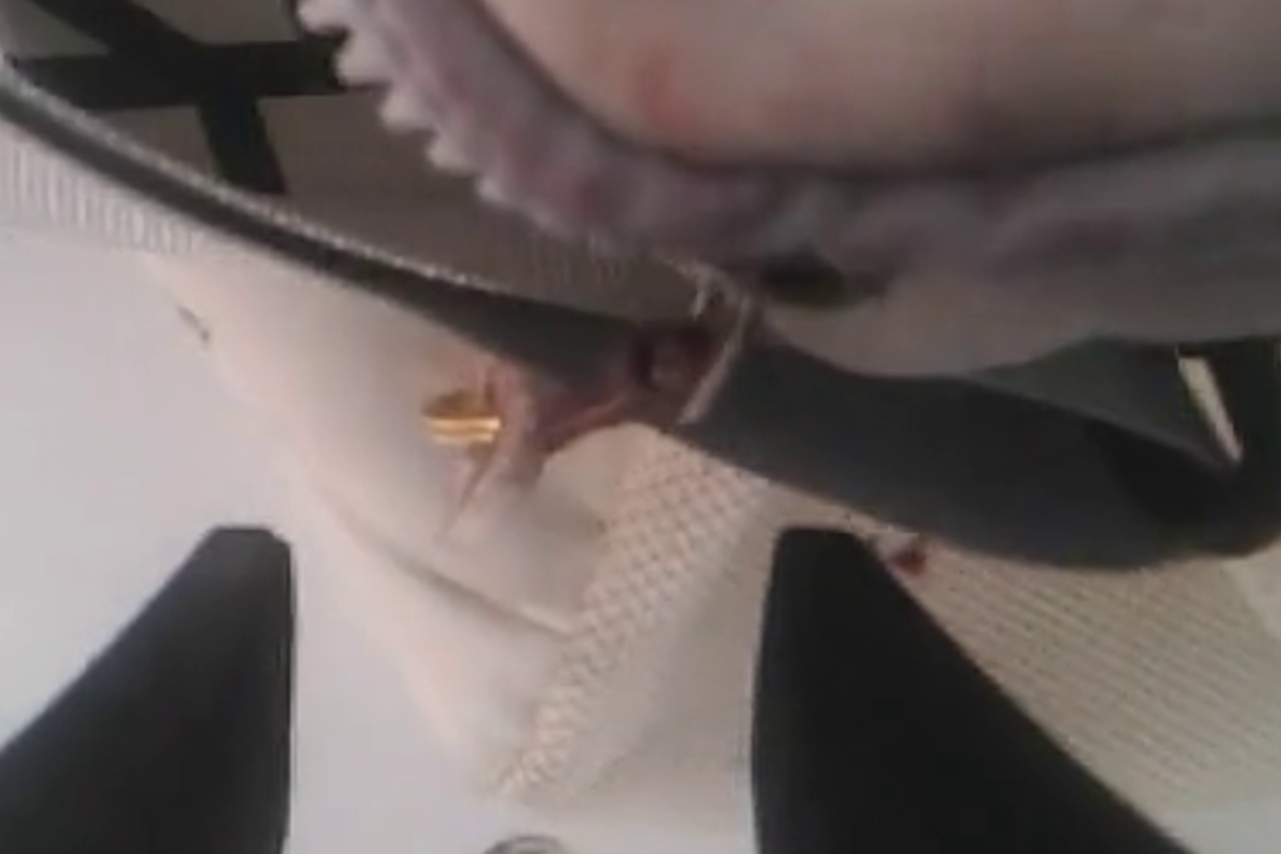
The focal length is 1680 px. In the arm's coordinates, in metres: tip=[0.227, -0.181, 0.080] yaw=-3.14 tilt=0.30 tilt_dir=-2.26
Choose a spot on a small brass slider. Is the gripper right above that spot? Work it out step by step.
Small brass slider: pixel (476, 421)
Going straight down, the gripper lands at: (438, 442)
Gap right in the image ≈ 0.004 m
Gap up in the image ≈ 0.002 m
Image right, in the arm's axes = (cos(yaw), sin(yaw)) = (cos(-3.14), sin(-3.14)) = (-1.000, -0.002)
Image up, in the arm's axes = (-sin(yaw), cos(yaw)) = (0.002, -1.000)
Move = gap right × image right + gap up × image up = 0.004 × (-1.000, -0.002) + 0.002 × (0.002, -1.000) = (-0.004, -0.002) m
Target = tip + move = (0.227, -0.181) + (-0.004, -0.002) = (0.223, -0.183) m
Length of the move = √((-0.004)² + (-0.002)²) = 0.004 m
Lined up (within 0.02 m)? 0.004 < 0.02, so yes
